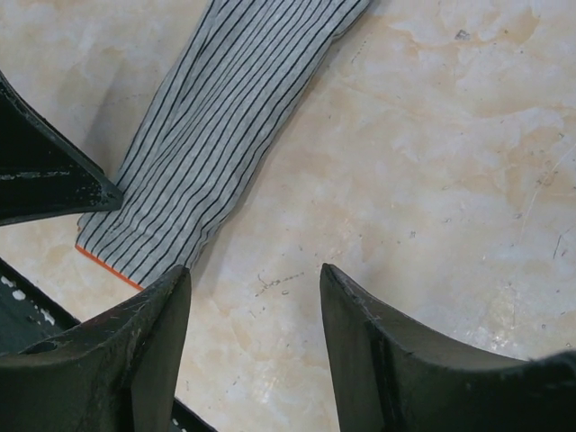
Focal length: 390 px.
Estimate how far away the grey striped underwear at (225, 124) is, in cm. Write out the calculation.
True size ~ 7.9 cm
Edges: (162, 83), (265, 151)
Size in the image = sqrt((265 - 162)**2 + (151 - 83)**2) = 123 px
Distance from the camera = focal length * true size / size in the image = 390 * 7.9 / 123 = 25.0 cm
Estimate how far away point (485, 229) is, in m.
0.197
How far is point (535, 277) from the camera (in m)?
0.188
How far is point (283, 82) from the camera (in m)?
0.224
